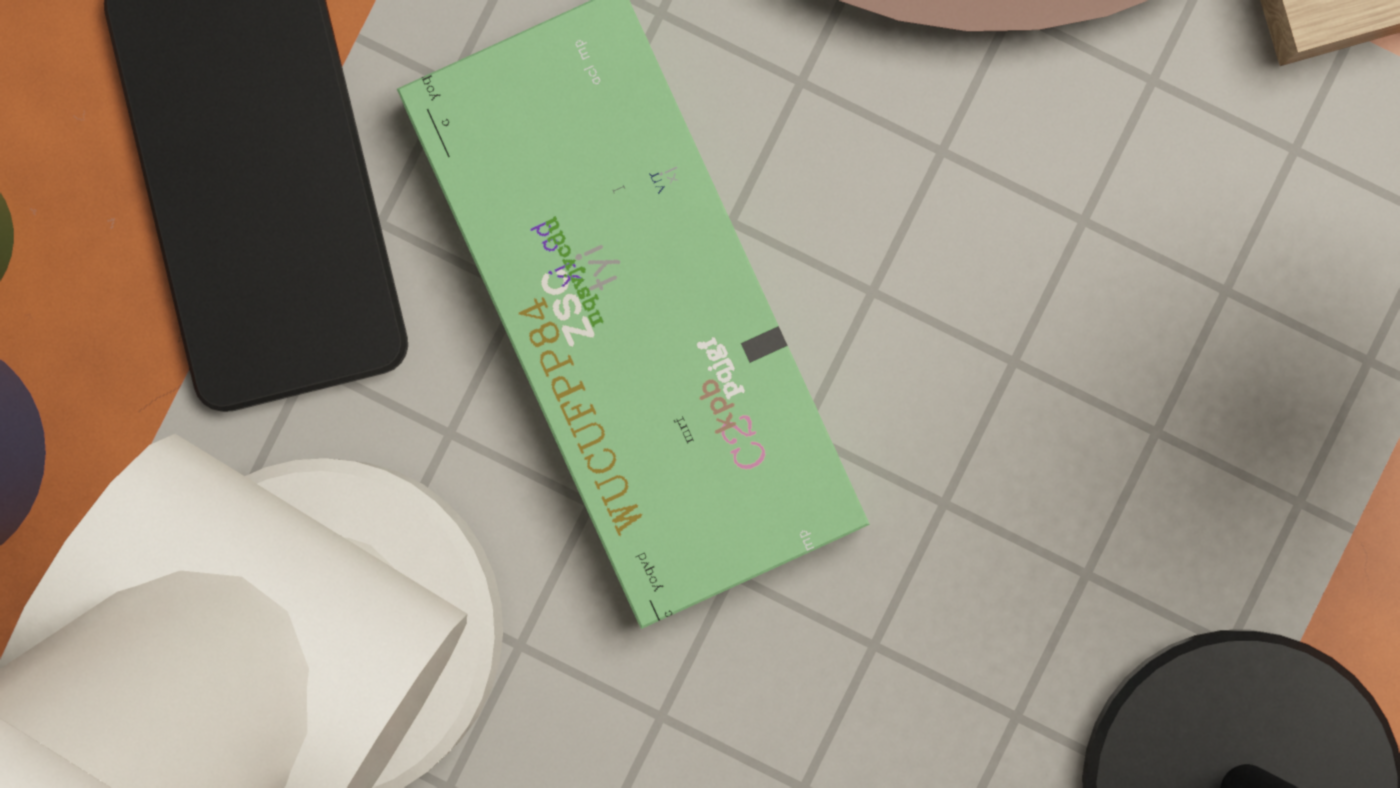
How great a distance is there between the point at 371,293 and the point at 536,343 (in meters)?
0.06

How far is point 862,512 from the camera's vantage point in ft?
2.44

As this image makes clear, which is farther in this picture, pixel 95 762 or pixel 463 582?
pixel 463 582

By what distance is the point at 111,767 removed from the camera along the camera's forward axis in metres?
0.47

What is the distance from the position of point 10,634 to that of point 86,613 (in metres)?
0.23

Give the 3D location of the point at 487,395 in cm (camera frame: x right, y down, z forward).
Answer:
(-6.9, 0.0, 77.0)

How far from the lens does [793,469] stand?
2.440ft

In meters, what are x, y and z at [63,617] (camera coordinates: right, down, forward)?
(-0.155, 0.054, 0.575)

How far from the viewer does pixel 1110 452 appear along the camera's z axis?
76.6 centimetres

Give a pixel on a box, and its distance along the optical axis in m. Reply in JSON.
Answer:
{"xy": [632, 308], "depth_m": 0.747}

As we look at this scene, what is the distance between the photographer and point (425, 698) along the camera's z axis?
64.6cm

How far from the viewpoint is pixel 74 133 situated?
2.546ft

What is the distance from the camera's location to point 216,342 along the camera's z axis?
0.76m

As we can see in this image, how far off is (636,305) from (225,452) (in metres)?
0.14

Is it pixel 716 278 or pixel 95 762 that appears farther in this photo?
pixel 716 278

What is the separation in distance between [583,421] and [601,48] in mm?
119

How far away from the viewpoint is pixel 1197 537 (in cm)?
76.4
